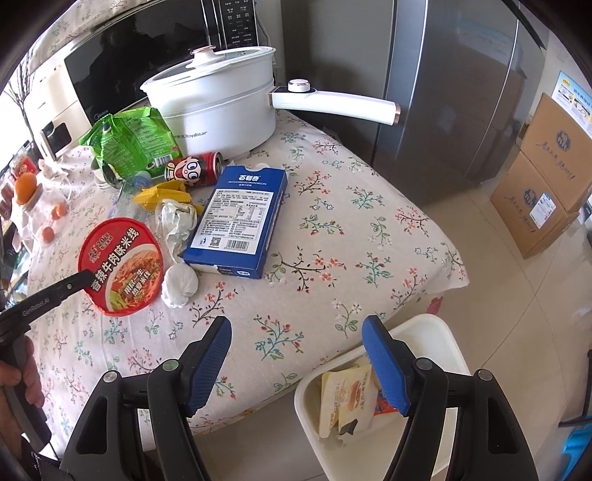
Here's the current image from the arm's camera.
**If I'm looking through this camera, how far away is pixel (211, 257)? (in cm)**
23.1 cm.

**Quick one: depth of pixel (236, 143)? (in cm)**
32.0 cm.

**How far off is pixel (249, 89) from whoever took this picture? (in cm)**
25.7 cm.

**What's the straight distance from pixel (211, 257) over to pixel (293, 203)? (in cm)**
13.1 cm.

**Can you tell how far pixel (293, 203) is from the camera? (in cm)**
29.7 cm.

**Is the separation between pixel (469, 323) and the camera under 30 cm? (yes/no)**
No.

